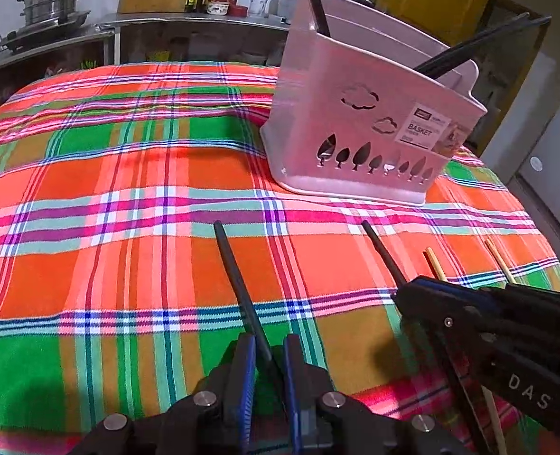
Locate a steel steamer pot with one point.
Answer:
(51,1)

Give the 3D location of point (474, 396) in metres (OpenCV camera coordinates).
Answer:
(0.118, 0.094, 0.122)

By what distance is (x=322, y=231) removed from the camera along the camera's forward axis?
181mm

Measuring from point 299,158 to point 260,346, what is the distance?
0.13m

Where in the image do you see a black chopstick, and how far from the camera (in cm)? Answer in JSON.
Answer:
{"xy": [236, 267], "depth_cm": 14.6}

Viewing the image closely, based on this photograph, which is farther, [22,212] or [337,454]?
[22,212]

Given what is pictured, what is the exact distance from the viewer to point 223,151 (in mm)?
213

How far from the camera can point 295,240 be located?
170mm

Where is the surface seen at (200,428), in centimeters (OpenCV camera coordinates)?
(-2.1, 5.4, 6.3)

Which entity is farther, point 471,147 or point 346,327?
point 471,147

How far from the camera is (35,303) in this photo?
0.10 m

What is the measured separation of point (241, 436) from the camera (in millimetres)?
63

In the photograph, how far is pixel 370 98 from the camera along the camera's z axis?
162 mm

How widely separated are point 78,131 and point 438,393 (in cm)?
32.3

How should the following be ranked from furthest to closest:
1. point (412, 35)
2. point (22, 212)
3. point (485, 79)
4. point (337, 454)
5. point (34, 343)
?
point (485, 79), point (412, 35), point (22, 212), point (34, 343), point (337, 454)

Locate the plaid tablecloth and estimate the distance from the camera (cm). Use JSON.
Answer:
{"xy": [83, 219], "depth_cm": 14.1}

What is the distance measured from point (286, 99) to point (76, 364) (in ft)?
0.68

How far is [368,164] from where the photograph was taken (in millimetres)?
206

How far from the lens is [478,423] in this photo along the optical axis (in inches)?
4.29

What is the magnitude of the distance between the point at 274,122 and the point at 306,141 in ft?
0.19
